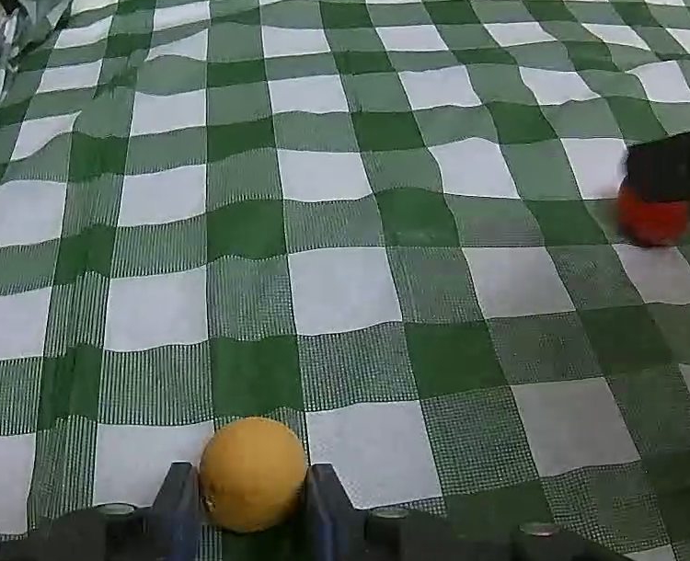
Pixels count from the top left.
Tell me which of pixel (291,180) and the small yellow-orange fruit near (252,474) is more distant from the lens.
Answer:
Pixel (291,180)
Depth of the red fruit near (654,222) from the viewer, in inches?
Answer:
Roughly 9.5 inches
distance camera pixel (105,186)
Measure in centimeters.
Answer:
Roughly 25.5 centimeters
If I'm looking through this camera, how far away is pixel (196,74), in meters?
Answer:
Roughly 0.316 meters
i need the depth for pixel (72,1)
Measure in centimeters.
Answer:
Roughly 40.4 centimeters
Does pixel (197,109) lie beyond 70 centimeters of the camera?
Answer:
No
